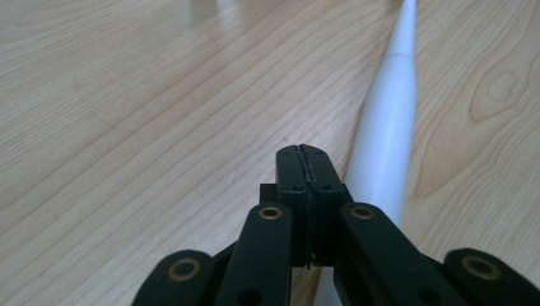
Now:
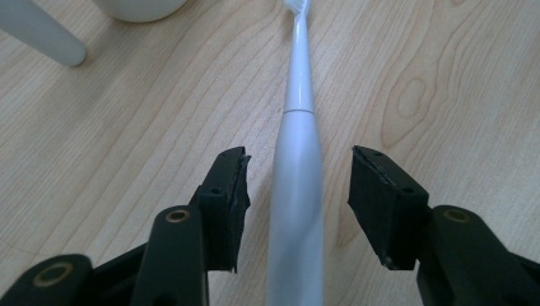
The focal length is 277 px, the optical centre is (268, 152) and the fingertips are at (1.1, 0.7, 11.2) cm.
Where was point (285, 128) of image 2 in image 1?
[386, 68]
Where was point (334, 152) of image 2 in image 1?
[423, 111]
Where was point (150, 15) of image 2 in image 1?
out of view
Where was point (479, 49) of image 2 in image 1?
out of view
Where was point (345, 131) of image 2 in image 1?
[435, 98]
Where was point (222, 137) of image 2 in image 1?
[317, 73]
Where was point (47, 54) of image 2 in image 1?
out of view
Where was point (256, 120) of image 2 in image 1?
[351, 69]
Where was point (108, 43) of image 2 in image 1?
out of view
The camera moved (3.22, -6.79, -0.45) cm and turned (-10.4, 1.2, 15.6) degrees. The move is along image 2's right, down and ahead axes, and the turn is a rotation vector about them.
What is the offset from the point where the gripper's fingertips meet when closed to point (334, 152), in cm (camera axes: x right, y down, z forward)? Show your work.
In image 1: (423, 111)
Lens distortion: small
With the camera's turn undone = (423, 111) rotated by (10.4, -1.2, -15.6) degrees = (400, 17)
Disparity in y = 17 - 152 = -135 px
Pixels from centre = 17 - 152 = -135 px
Depth = (focal length × move down - pixels from centre × move ahead) / disparity = (277 × (-6.79) - (-135) × (-0.45)) / (-135) = (-1880.83 - 60.75) / (-135) = -1941.58 / (-135) = 14.4 cm
Right of the camera = (x - centre x) × depth / focal length = (334 - 268) × 14.4 / 277 = 3.4 cm
Down from the camera = (y - centre y) × depth / focal length = (152 - 152) × 14.4 / 277 = 0.0 cm
Offset = (right, down, depth) - fingertips = (3.4, 0.0, 14.4) - (1.1, 0.7, 11.2) = (2.3, -0.7, 3.2) cm
If I closed now, would that point be between the fingertips? no
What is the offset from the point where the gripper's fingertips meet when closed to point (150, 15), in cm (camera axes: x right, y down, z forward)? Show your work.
In image 1: out of view, so can't triangulate
Depth ≈ 15.7 cm
Right of the camera = (x - centre x) × depth / focal length = (150 - 268) × 15.7 / 277 = -6.7 cm
Down from the camera = (y - centre y) × depth / focal length = (15 - 152) × 15.7 / 277 = -7.8 cm
Offset = (right, down, depth) - fingertips = (-6.7, -7.8, 15.7) - (1.1, 0.7, 11.2) = (-7.8, -8.5, 4.5) cm
If I closed now, would that point be between the fingertips? no
